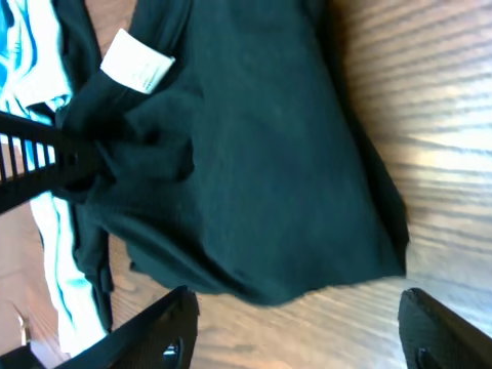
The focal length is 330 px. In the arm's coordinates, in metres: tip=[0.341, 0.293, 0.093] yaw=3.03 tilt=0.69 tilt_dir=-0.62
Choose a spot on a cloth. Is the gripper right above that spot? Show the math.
Cloth: pixel (26, 88)
Spot straight below the gripper: (412, 231)
Error right in the picture ≈ -0.433 m
Error up in the picture ≈ 0.109 m
Picture right, in the arm's axes = (cos(yaw), sin(yaw)) = (cos(3.03), sin(3.03)) = (-0.994, 0.111)
Picture up, in the arm's axes = (-sin(yaw), cos(yaw)) = (-0.111, -0.994)
Move = error right · picture right + error up · picture up = -0.433 · (-0.994, 0.111) + 0.109 · (-0.111, -0.994) = (0.418, -0.156) m
New position = tip + move = (0.341, 0.293) + (0.418, -0.156) = (0.759, 0.137) m
Length of the move = √(0.418² + (-0.156)²) = 0.446 m
Lined up (within 0.02 m)? 0.446 ≥ 0.02, so no
